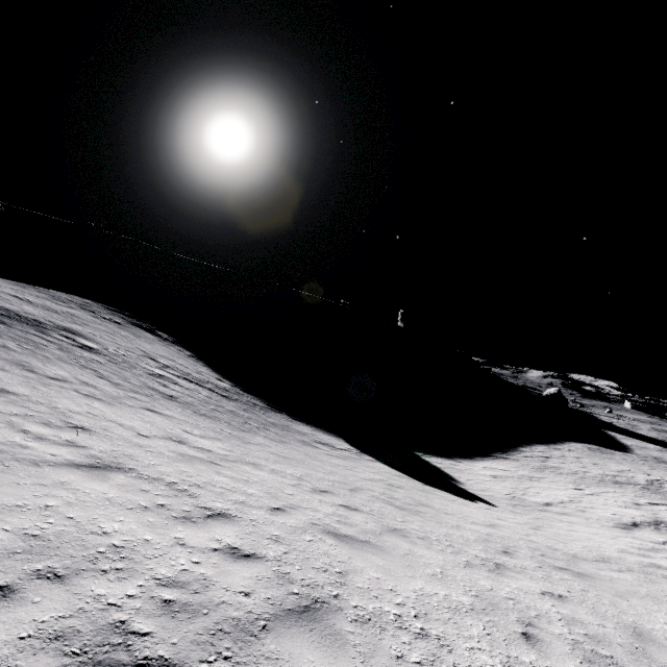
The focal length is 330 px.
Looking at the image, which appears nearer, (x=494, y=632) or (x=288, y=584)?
(x=288, y=584)

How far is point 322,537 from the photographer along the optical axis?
18.5 ft

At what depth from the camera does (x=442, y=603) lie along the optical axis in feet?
15.2

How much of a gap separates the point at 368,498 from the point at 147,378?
1151 centimetres

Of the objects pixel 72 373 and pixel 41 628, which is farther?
pixel 72 373

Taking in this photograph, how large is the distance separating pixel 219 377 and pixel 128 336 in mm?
6920

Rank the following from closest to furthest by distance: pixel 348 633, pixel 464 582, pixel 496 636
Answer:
pixel 348 633 < pixel 496 636 < pixel 464 582

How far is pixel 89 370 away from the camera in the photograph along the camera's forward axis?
41.3 feet

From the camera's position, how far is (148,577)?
10.8 feet

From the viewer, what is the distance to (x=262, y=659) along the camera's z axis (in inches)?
110

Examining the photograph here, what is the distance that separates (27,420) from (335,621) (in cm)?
672

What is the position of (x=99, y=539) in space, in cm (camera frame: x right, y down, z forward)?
(-254, 224, 363)

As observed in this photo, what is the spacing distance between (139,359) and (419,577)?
60.6ft

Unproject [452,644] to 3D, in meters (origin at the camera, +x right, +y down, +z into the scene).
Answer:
(1.36, 3.54, 3.79)

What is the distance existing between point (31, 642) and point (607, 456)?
41.4 metres

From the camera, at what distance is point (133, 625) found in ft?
8.89

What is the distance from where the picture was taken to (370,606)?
13.4 feet

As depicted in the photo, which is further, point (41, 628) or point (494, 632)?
point (494, 632)

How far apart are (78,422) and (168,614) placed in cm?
605

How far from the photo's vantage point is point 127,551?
141 inches

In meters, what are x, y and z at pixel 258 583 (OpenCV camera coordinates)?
(-0.85, 2.84, 3.79)

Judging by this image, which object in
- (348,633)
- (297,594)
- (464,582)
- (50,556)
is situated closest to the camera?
(50,556)

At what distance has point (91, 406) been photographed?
8.71m
